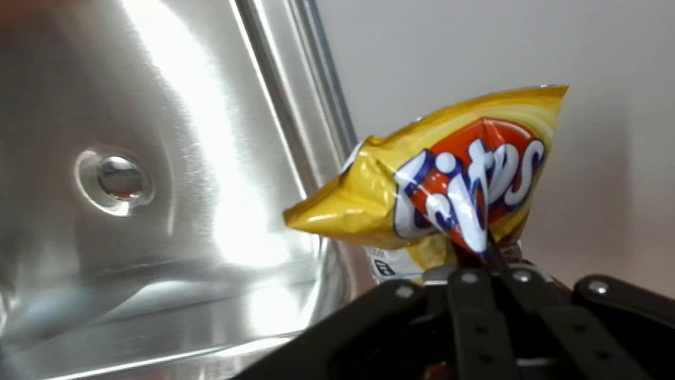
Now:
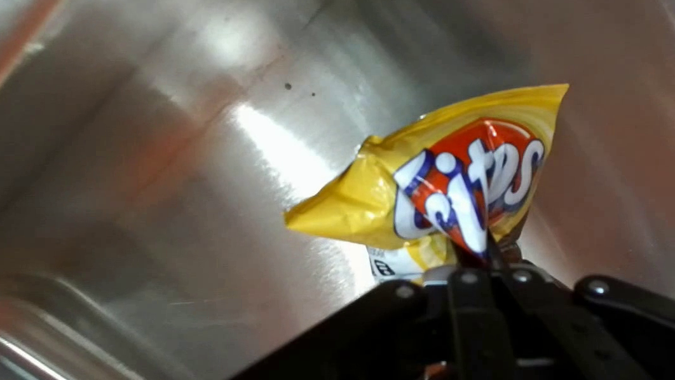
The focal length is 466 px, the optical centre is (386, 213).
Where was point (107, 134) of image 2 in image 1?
out of view
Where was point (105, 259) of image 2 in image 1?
out of view
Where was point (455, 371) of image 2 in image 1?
on the gripper
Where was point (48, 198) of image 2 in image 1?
out of view
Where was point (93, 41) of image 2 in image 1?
out of view
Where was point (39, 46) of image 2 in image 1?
out of view
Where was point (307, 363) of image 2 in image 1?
on the gripper
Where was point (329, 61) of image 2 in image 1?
out of view
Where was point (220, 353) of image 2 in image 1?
out of view
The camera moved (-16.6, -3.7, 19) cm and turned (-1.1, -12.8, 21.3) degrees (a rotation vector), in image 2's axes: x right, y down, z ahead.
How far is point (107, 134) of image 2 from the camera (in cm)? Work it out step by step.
Same point in image 1: out of view, so can't triangulate
Estimated depth: about 21.3 cm
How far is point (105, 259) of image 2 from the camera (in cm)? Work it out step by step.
Same point in image 1: out of view, so can't triangulate
Estimated depth: about 24.4 cm
